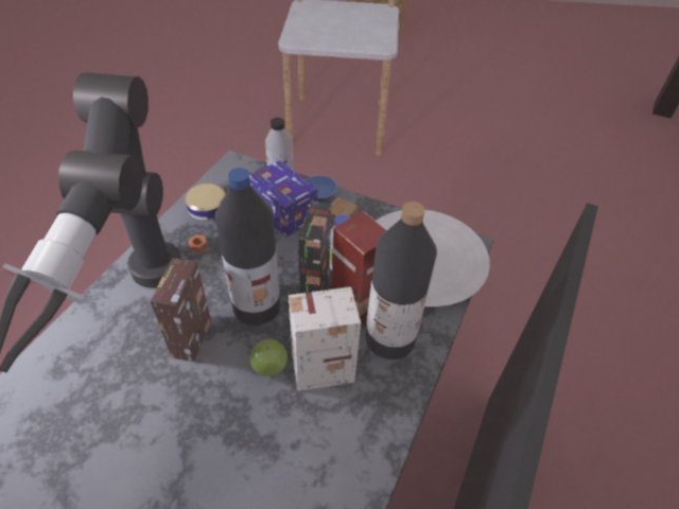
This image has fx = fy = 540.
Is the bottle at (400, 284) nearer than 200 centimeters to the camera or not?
yep
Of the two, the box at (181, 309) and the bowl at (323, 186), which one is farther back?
the bowl
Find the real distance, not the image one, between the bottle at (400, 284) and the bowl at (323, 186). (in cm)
roughly 49.9 centimeters
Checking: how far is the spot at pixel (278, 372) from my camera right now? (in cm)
roughly 88.1 centimeters
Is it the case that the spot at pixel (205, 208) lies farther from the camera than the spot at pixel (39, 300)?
nope
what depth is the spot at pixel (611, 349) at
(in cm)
roughly 168.4 centimeters
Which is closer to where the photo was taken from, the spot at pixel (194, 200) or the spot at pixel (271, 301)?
the spot at pixel (271, 301)
